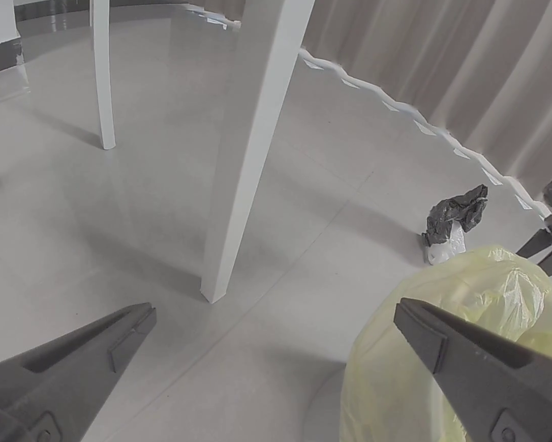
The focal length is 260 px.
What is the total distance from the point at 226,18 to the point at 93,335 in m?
1.784

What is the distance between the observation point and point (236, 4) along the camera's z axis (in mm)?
1215

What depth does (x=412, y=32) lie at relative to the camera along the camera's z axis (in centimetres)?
85.9

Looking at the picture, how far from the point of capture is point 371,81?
110.1 cm

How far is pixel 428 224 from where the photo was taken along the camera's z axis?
0.480 metres

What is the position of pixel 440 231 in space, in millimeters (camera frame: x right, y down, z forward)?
(320, 29, 467)

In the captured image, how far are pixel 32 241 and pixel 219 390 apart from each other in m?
0.347

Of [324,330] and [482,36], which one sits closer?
[324,330]

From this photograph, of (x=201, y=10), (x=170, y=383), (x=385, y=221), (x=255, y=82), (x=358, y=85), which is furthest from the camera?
(x=201, y=10)

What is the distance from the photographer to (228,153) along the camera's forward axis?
17.3cm

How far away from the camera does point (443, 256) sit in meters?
0.481

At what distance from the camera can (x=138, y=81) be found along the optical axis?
65.5cm

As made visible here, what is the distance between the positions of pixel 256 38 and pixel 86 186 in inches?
17.22

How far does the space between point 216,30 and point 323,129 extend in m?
0.977

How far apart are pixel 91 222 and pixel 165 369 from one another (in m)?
0.252

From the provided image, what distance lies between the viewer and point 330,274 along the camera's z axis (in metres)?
0.442

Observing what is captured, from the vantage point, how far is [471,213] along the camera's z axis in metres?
0.424

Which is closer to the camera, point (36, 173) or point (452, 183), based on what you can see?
point (36, 173)

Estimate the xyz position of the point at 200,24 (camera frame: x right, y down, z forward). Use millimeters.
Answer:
(-430, -1101, 1193)

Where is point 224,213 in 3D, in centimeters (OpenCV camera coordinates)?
(-4.2, -0.5, 21.3)

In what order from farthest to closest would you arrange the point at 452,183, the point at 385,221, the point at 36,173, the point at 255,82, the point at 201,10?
the point at 201,10 > the point at 452,183 > the point at 385,221 > the point at 36,173 > the point at 255,82

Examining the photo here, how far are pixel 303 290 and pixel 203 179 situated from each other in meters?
0.275
